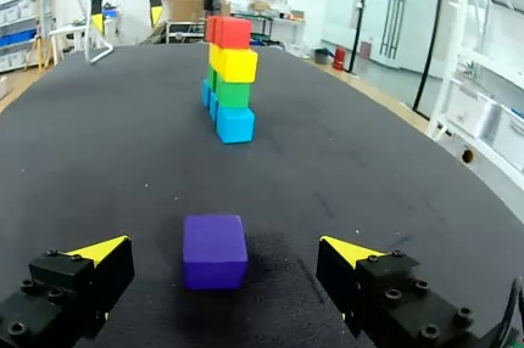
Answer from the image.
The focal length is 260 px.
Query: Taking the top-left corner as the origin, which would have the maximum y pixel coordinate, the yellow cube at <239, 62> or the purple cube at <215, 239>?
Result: The purple cube
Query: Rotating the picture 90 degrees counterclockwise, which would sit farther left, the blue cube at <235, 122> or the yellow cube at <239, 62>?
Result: The yellow cube
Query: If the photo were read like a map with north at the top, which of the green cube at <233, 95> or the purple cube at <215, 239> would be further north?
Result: The green cube
